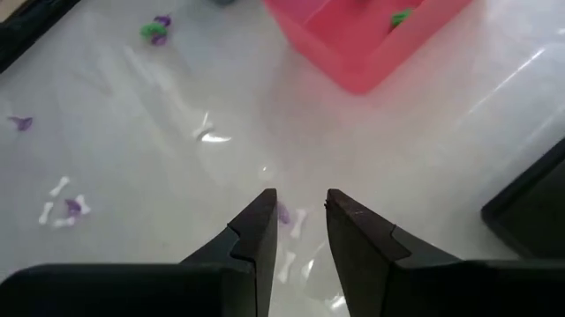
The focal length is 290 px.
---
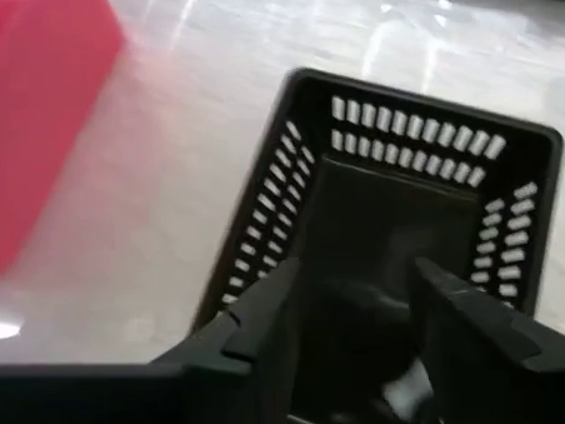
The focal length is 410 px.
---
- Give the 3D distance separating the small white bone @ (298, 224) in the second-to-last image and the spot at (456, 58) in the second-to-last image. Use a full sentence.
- As the crow flies, the small white bone @ (298, 224) in the second-to-last image to the spot at (456, 58) in the second-to-last image is 0.197 meters.
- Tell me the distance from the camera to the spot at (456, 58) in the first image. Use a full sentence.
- Measured from the camera, the spot at (456, 58) in the first image is 0.247 meters away.
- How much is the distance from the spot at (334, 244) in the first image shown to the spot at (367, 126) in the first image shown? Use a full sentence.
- The spot at (334, 244) in the first image shown and the spot at (367, 126) in the first image shown are 0.175 meters apart.
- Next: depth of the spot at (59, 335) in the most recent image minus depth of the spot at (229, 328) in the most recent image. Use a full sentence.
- Seen from the camera, the spot at (59, 335) in the most recent image lies further off than the spot at (229, 328) in the most recent image by about 0.144 meters.
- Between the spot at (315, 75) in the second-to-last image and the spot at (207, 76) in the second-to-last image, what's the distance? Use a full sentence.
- Measured in 3D, the distance from the spot at (315, 75) in the second-to-last image to the spot at (207, 76) in the second-to-last image is 0.124 meters.
